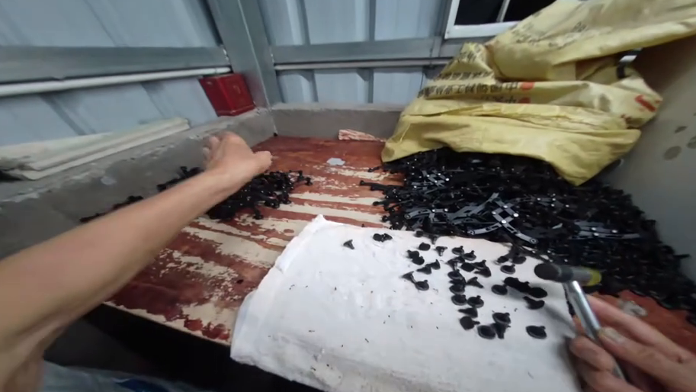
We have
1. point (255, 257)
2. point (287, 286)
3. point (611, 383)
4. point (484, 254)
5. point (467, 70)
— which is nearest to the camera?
point (611, 383)

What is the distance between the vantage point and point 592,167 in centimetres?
44.2

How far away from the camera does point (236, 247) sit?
37.4cm

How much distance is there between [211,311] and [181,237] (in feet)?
0.681

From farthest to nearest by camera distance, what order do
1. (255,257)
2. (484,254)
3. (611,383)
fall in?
1. (255,257)
2. (484,254)
3. (611,383)

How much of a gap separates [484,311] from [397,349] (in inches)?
4.31

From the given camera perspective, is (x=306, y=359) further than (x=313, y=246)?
No

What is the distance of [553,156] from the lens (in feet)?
1.377

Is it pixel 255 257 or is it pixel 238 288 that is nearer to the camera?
pixel 238 288

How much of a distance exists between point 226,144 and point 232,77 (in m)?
0.693

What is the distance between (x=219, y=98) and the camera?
0.792m

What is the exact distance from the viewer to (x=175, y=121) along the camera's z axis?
26.38 inches

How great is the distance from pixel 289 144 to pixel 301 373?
82.4 cm

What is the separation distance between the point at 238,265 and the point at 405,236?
0.258m

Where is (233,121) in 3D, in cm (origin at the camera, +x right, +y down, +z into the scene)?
(-35.5, -29.6, 78.4)

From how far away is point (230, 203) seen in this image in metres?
0.454

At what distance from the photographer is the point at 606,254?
1.058ft

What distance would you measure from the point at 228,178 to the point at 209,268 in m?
0.201

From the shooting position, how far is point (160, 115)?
69.2 centimetres

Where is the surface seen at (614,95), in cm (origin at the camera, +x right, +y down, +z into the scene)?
(41.6, -20.1, 41.5)

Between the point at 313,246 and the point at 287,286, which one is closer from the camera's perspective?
the point at 287,286

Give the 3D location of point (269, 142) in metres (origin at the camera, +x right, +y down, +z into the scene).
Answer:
(-0.281, -0.244, 0.896)

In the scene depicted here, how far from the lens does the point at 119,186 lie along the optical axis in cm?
48.0
